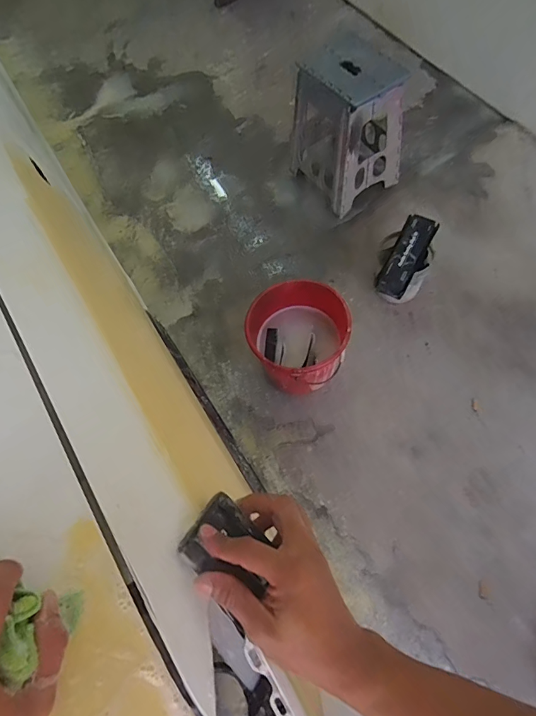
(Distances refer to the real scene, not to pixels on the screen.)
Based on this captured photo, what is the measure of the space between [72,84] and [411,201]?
1.76 meters

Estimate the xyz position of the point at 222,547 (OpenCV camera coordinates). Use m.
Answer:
(-0.036, 0.150, 0.339)

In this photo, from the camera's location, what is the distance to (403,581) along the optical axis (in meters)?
1.05

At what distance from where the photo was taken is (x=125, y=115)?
78.09 inches

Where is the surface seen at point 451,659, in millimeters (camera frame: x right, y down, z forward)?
(422, 693, 985)

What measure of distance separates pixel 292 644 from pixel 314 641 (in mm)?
17

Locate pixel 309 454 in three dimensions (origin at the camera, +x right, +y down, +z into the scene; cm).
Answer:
(11.8, 27.0, 120.0)

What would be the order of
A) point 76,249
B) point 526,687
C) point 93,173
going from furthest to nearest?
point 93,173 > point 526,687 > point 76,249

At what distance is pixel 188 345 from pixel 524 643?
1168 mm

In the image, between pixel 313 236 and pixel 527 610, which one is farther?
pixel 313 236

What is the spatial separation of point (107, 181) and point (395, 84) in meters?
1.17

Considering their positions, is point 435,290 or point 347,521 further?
point 435,290

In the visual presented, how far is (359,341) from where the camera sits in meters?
1.32

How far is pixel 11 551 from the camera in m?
0.29

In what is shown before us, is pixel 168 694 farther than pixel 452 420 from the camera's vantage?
No

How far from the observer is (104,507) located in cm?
33.5

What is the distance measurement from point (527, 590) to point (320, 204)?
136.9 cm

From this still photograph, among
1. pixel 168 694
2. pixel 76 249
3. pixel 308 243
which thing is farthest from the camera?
pixel 308 243

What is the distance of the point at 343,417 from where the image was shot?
1.23 metres

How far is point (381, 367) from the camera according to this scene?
129.2 cm

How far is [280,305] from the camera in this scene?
114.0 centimetres

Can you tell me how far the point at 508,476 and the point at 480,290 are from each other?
64.1cm

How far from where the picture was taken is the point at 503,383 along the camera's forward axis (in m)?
1.26
